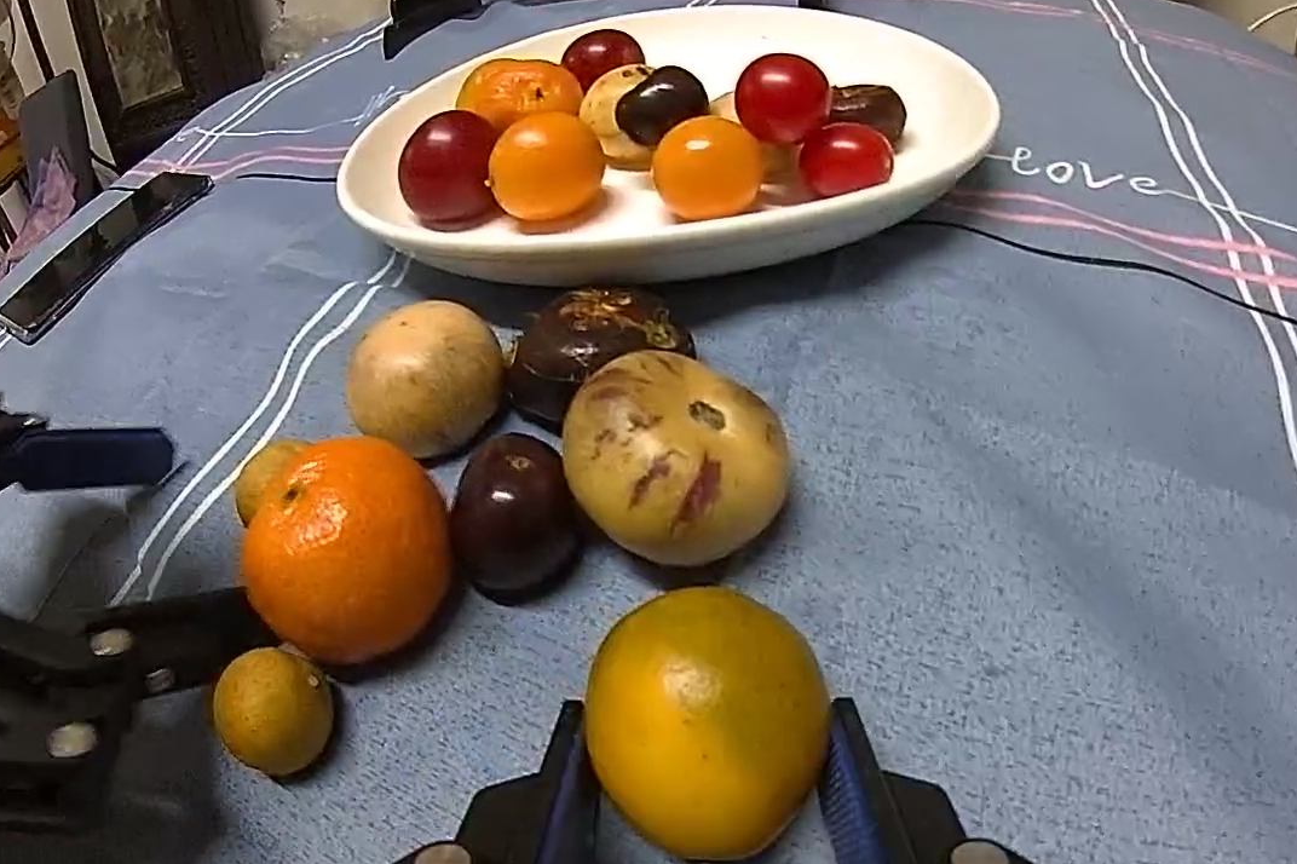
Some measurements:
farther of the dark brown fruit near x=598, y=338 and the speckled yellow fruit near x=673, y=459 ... dark brown fruit
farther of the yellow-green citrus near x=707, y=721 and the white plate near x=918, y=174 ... white plate
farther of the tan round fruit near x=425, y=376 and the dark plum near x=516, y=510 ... tan round fruit
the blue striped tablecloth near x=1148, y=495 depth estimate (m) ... 0.153
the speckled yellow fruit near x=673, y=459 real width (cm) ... 4.6
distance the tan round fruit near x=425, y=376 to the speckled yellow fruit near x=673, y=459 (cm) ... 7.4
